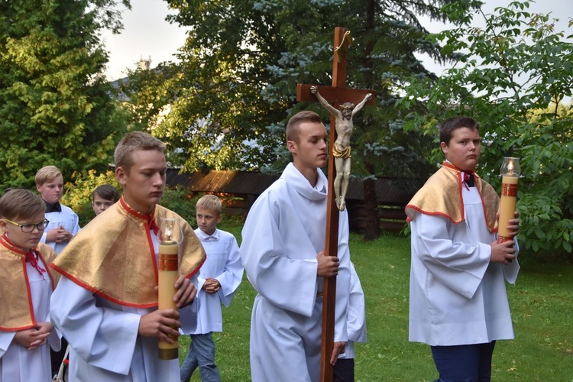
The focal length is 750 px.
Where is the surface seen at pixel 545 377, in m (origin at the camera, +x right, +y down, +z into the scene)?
(2.66, 1.91, 7.73)

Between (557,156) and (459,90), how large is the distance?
7.46 feet

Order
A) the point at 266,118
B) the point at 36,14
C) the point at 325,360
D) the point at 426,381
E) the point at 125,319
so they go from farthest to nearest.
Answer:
the point at 266,118 → the point at 36,14 → the point at 426,381 → the point at 325,360 → the point at 125,319

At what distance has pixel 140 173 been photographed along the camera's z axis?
12.1ft

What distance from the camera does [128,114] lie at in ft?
84.0

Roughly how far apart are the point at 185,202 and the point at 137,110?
325 inches

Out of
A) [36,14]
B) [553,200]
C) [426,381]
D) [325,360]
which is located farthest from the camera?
[36,14]

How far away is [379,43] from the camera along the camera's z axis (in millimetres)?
18812

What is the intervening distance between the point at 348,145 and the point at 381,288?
8773 mm

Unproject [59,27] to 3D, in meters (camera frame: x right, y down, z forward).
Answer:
(-7.05, -5.06, 23.33)

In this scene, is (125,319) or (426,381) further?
(426,381)

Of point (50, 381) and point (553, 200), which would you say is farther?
point (553, 200)

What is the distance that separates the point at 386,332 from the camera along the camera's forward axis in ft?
31.5

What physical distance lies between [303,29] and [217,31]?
14.6ft

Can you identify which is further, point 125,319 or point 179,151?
point 179,151

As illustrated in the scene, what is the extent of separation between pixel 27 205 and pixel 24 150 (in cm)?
1863

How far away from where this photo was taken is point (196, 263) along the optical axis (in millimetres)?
3949

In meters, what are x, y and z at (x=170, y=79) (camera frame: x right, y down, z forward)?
(-4.19, -4.06, 27.27)

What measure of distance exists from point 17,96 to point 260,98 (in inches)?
317

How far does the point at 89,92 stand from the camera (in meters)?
23.4

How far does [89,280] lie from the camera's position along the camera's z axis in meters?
3.59

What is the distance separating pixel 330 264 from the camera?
14.1ft

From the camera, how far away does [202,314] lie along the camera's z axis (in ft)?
22.0
